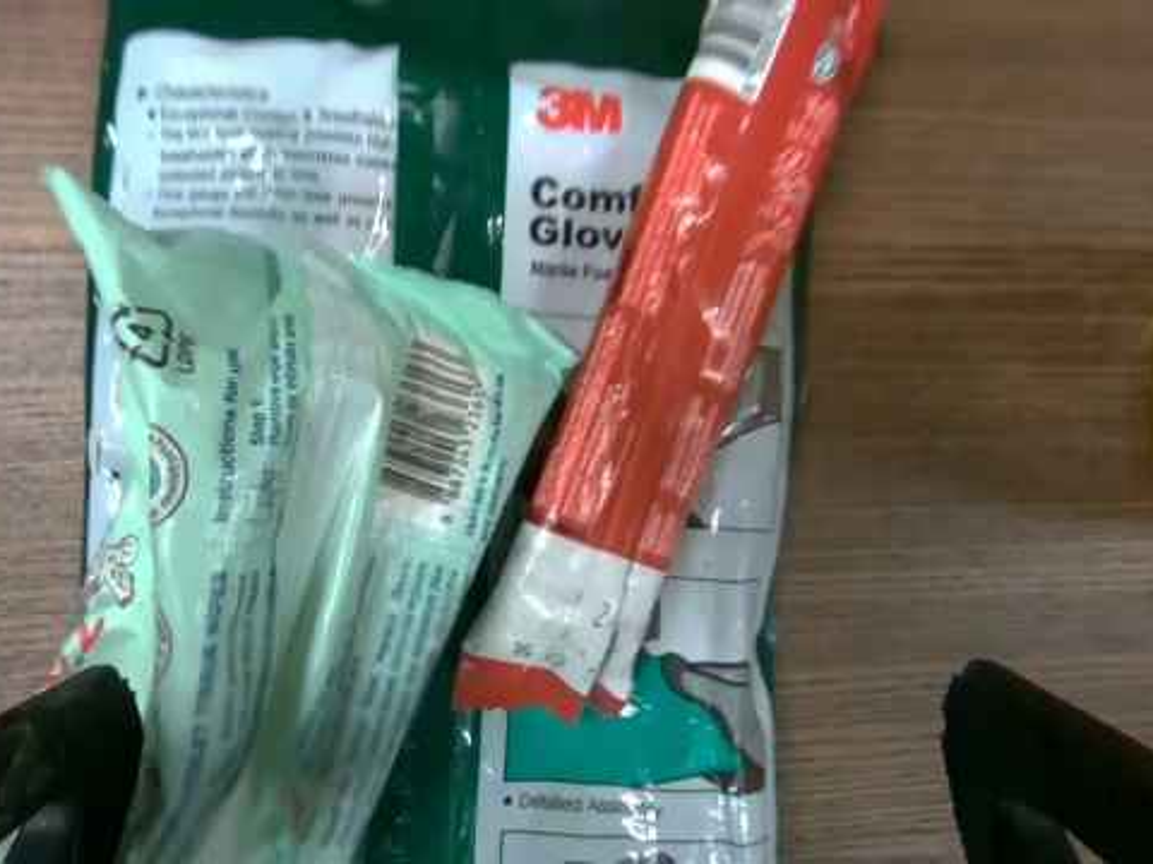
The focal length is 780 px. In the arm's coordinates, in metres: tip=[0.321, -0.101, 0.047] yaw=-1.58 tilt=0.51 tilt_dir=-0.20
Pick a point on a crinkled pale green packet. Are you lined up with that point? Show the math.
Crinkled pale green packet: pixel (339, 382)
Going straight down, the gripper lands at: (515, 637)
Gap right in the image ≈ -0.027 m
Gap up in the image ≈ 0.042 m
Image right, in the arm's axes = (cos(yaw), sin(yaw)) = (cos(-1.58), sin(-1.58)) = (-0.009, -1.000)
Image up, in the arm's axes = (-sin(yaw), cos(yaw)) = (1.000, -0.009)
Move = gap right × image right + gap up × image up = -0.027 × (-0.009, -1.000) + 0.042 × (1.000, -0.009) = (0.042, 0.027) m
New position = tip + move = (0.321, -0.101) + (0.042, 0.027) = (0.363, -0.074) m
Length of the move = √(0.042² + 0.027²) = 0.050 m
Lined up (within 0.02 m)? 0.050 ≥ 0.02, so no
